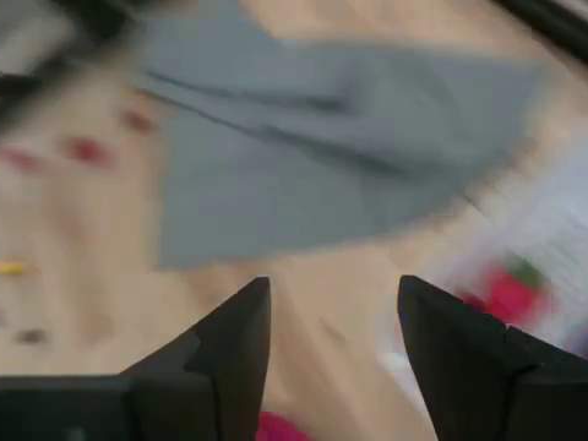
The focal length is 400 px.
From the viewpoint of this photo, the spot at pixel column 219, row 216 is 40.4 centimetres away.
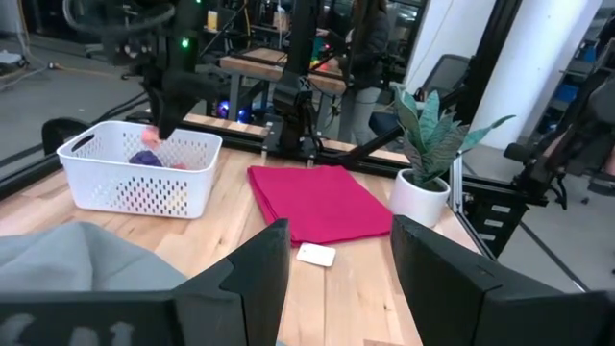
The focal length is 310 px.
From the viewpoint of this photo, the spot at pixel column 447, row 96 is 65.5 centimetres away.
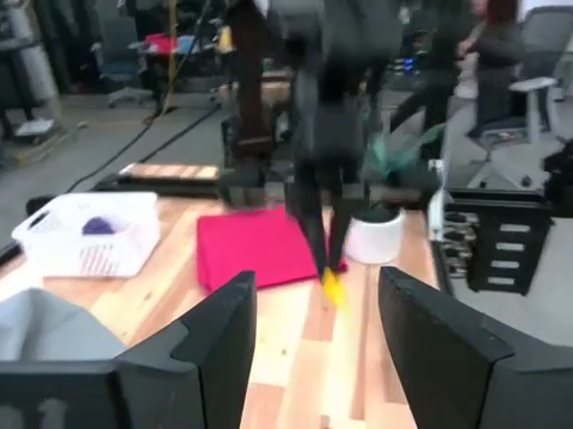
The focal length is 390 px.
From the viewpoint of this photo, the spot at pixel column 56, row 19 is 488.9 centimetres away.
